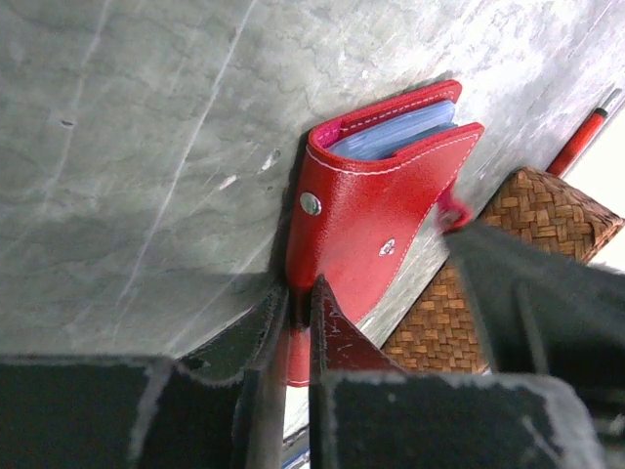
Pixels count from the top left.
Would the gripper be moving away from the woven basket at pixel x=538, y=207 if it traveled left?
Yes.
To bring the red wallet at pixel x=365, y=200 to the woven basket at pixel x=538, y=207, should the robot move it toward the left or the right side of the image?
Right.
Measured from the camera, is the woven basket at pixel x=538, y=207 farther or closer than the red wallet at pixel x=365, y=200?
Farther.
